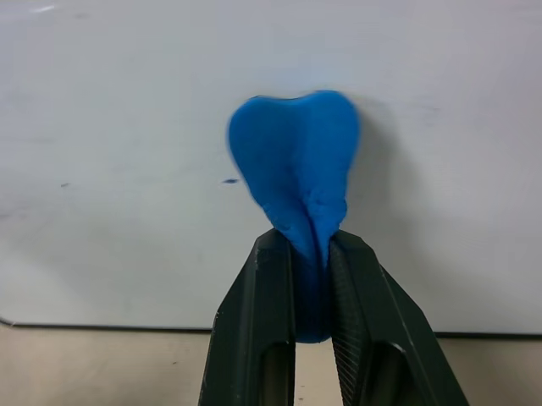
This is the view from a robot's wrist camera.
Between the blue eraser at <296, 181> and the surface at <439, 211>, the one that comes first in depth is the blue eraser at <296, 181>.
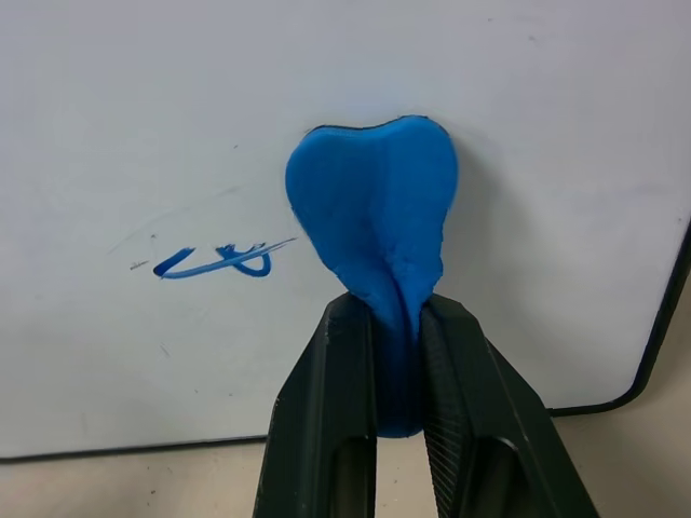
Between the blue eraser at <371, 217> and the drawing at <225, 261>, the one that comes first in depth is the blue eraser.
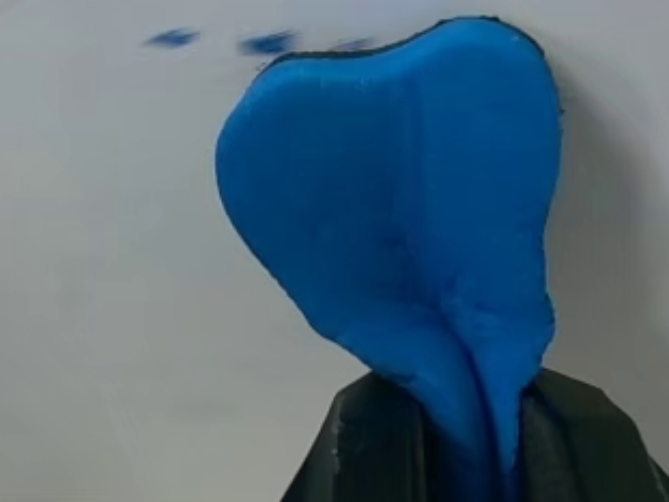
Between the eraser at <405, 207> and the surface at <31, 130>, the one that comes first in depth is the eraser at <405, 207>.
